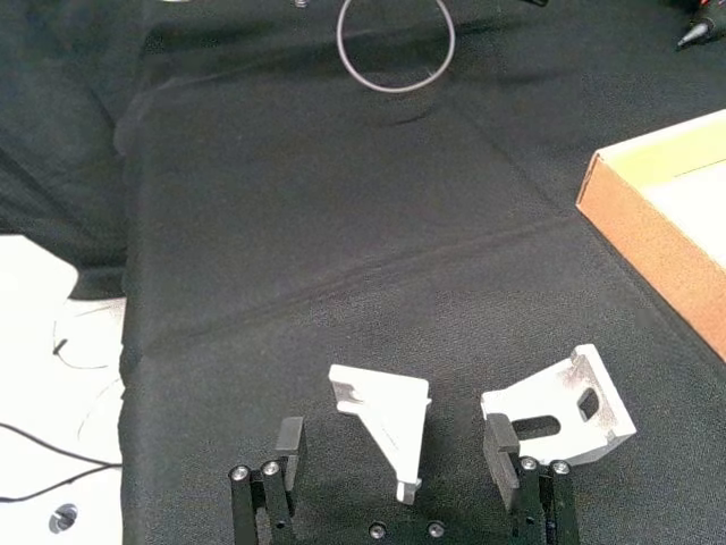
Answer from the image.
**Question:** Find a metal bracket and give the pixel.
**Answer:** (385, 412)

